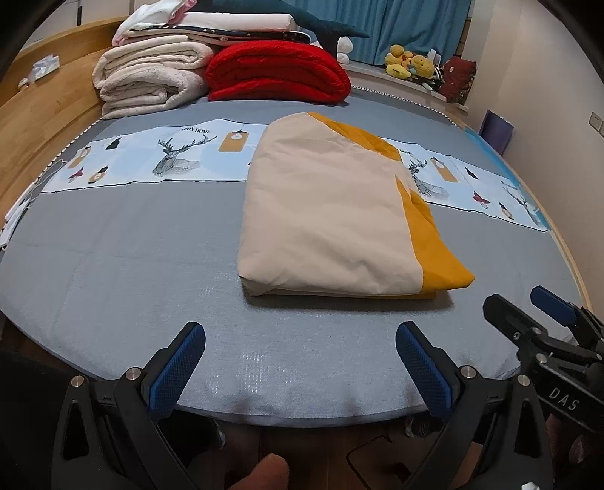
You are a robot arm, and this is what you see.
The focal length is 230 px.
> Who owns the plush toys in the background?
Can't tell from the photo
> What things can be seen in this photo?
Folded fabric, blankets, printed runner, plush toys, curtain, gripper
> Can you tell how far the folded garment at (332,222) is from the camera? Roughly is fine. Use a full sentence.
The camera's distance to the folded garment at (332,222) comes out to 11 inches.
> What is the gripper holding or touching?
Nothing
